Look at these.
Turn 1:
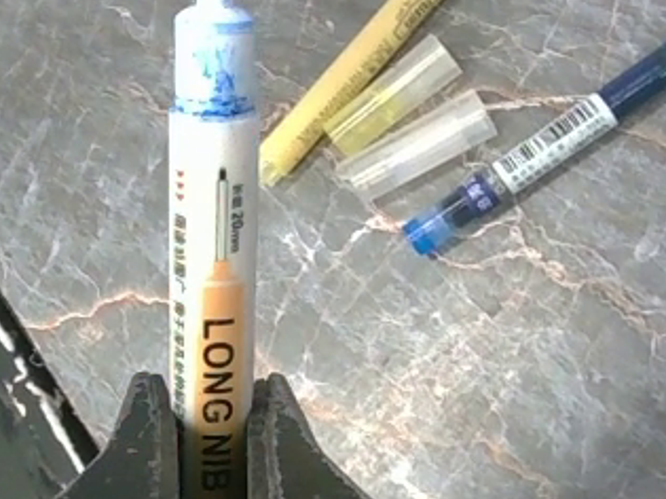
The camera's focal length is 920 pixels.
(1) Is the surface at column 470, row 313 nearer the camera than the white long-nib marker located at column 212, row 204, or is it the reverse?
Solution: The white long-nib marker located at column 212, row 204
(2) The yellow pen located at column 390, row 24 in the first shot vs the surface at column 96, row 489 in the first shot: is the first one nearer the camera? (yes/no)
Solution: No
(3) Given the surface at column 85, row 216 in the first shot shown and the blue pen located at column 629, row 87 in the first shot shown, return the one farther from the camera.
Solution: The surface at column 85, row 216 in the first shot shown
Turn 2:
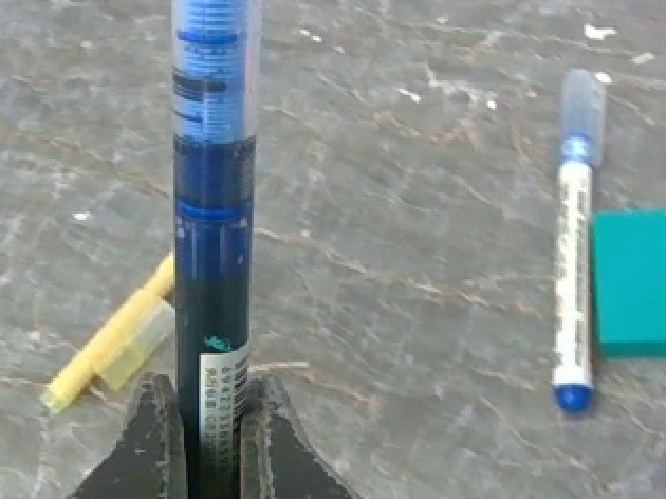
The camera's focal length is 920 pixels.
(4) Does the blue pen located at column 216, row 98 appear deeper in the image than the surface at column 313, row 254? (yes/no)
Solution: No
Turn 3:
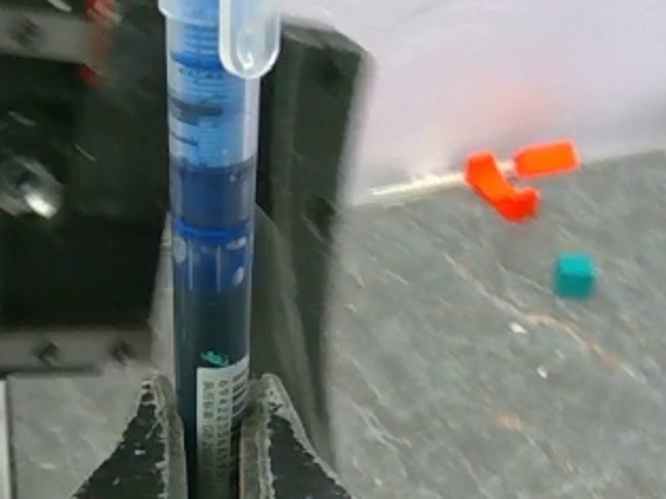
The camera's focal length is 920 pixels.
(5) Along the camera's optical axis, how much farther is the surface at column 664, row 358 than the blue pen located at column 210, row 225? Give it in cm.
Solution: 57.5 cm
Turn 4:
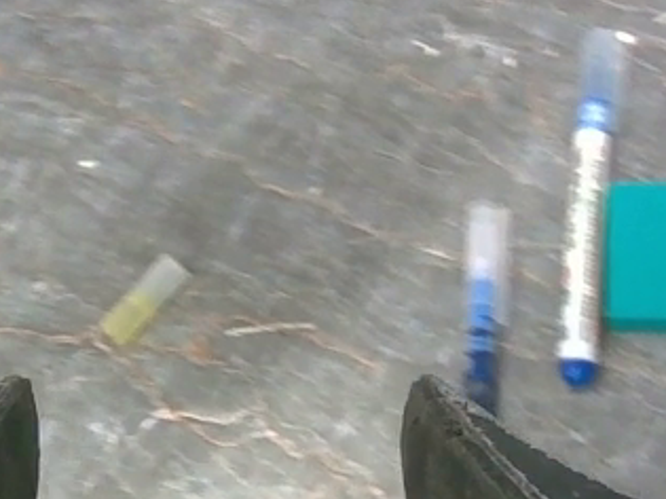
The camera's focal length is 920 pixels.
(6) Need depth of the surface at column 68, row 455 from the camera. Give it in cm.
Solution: 32.9 cm
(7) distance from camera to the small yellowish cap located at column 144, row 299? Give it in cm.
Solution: 34.2 cm
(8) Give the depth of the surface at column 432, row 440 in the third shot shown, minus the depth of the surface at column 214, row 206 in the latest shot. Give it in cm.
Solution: 25.2 cm
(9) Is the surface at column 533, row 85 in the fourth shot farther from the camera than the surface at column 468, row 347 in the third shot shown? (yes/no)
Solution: No
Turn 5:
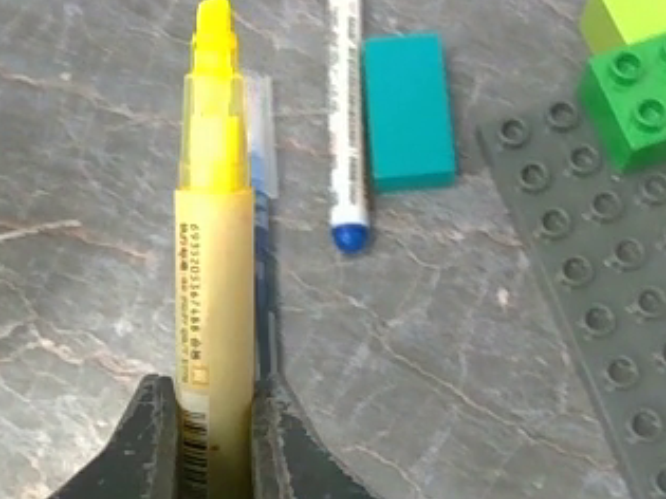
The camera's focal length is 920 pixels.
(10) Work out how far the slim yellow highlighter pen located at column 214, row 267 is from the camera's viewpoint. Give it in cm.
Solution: 12.2 cm
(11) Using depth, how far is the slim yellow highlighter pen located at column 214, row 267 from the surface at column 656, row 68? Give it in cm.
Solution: 19.7 cm
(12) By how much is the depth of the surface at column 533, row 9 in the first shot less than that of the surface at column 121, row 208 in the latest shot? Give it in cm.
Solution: 5.1 cm
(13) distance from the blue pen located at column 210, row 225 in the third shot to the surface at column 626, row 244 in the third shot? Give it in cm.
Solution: 73.0 cm
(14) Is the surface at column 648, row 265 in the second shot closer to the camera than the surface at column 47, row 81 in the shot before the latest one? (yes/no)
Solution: Yes
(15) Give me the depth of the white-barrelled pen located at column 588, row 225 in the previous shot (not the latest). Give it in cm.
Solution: 31.9 cm
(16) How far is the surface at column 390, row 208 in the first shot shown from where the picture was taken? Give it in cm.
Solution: 25.3 cm
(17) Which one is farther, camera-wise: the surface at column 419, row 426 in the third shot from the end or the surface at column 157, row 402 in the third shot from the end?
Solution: The surface at column 419, row 426 in the third shot from the end
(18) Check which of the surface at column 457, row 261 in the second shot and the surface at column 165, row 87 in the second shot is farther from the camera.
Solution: The surface at column 165, row 87 in the second shot
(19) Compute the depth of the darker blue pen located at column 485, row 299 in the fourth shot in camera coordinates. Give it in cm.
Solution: 31.7 cm
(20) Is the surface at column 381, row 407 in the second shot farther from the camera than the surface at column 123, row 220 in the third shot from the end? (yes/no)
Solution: Yes
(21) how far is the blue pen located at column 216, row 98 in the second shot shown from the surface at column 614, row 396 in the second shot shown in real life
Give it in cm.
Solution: 23.4 cm
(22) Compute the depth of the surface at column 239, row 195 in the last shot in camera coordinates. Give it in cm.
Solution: 12.3 cm
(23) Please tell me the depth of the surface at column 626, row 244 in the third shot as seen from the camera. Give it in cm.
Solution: 79.1 cm
